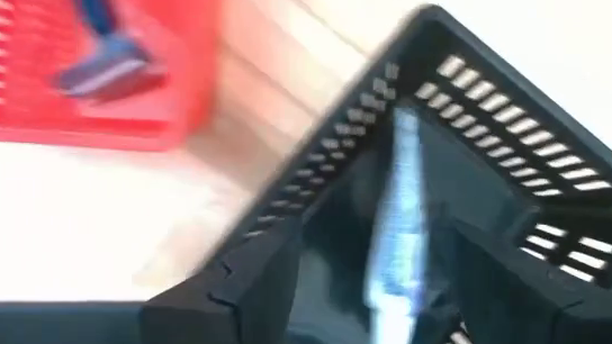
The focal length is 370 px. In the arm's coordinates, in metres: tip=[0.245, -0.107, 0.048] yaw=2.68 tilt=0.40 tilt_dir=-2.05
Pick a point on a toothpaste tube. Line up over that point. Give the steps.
Toothpaste tube: at (398, 250)
Going straight down, the gripper lands at: (366, 214)
Error right in the picture ≈ 0.010 m
Error up in the picture ≈ -0.012 m
Picture right, in the arm's axes = (cos(yaw), sin(yaw)) = (cos(2.68), sin(2.68)) = (-0.895, 0.445)
Picture up, in the arm's axes = (-sin(yaw), cos(yaw)) = (-0.445, -0.895)
Move = error right · picture right + error up · picture up = 0.010 · (-0.895, 0.445) + (-0.012) · (-0.445, -0.895) = (-0.004, 0.015) m
Target = tip + move = (0.245, -0.107) + (-0.004, 0.015) = (0.241, -0.092) m
Distance to move = √((-0.004)² + 0.015²) = 0.016 m
Already lined up (within 0.02 m)? 0.016 < 0.02, so yes
